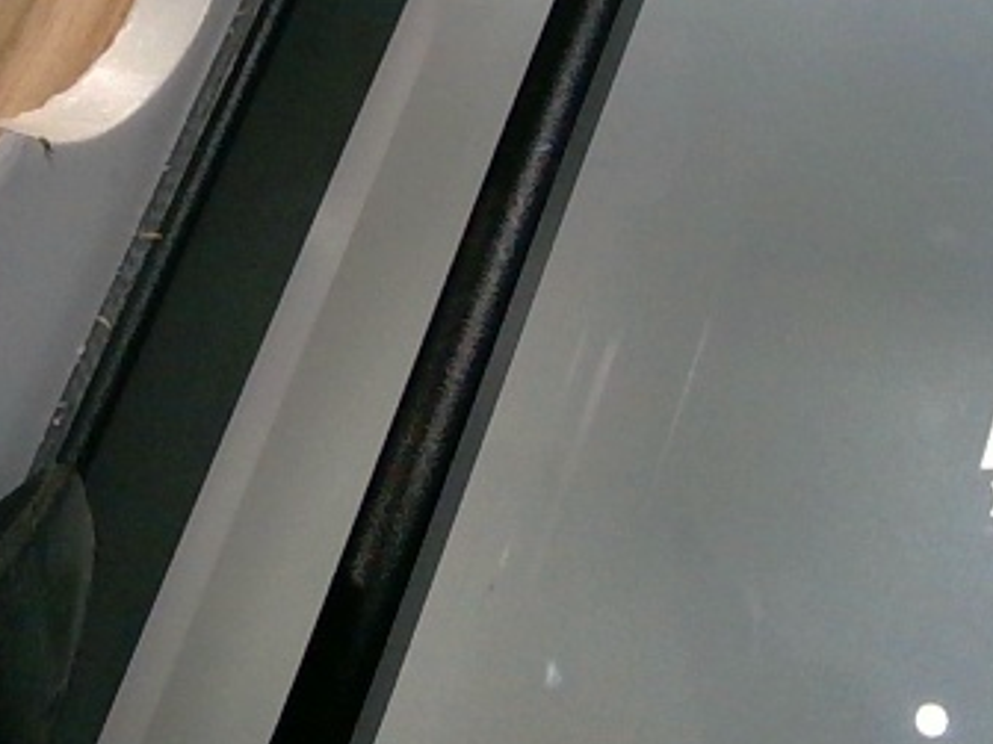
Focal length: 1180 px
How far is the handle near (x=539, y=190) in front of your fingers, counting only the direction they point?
around 2.7 centimeters
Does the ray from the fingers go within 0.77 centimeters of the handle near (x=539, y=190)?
no
